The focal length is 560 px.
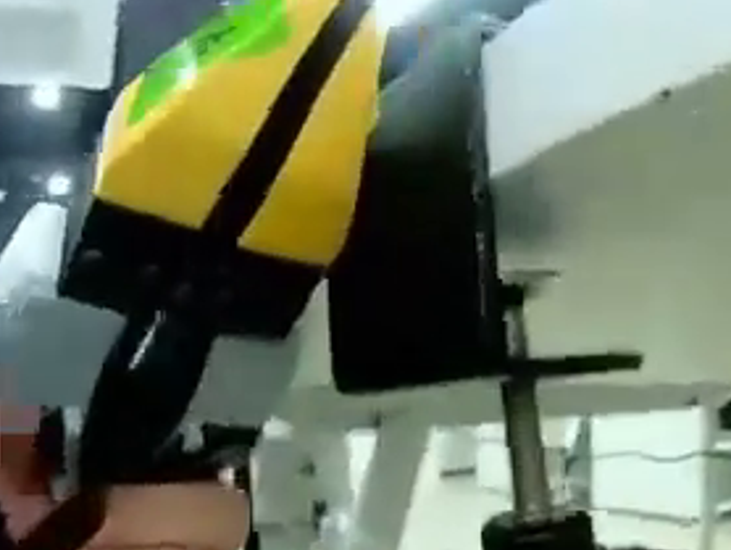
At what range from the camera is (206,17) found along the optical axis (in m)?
0.952

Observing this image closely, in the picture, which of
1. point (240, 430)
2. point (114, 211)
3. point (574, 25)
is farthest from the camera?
point (240, 430)

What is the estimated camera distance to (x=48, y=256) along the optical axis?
9.2 centimetres

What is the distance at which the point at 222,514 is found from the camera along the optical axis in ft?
0.436

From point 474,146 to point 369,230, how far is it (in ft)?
0.091

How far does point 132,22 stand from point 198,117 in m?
1.211

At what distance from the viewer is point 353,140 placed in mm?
92

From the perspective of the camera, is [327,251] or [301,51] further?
[327,251]

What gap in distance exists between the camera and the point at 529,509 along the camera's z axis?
89 mm

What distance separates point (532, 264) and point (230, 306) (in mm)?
58

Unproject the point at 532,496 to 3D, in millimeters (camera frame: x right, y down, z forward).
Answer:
(29, 39, 90)

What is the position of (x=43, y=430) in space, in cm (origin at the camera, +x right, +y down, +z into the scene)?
(-7.7, 3.1, 11.0)

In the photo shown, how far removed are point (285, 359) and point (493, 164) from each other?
7.1 cm

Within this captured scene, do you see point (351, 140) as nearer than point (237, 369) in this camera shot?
Yes

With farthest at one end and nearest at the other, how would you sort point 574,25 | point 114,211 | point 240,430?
point 240,430 → point 114,211 → point 574,25

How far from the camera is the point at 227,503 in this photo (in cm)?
13.5

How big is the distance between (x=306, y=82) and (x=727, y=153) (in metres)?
0.061

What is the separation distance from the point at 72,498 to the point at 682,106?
0.468ft

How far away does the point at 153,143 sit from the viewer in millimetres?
79

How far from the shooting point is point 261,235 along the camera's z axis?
0.318 feet

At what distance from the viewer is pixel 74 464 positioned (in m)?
0.114

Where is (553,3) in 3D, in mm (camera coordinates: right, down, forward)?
(22, -37, 66)

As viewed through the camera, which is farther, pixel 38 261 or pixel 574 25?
pixel 38 261
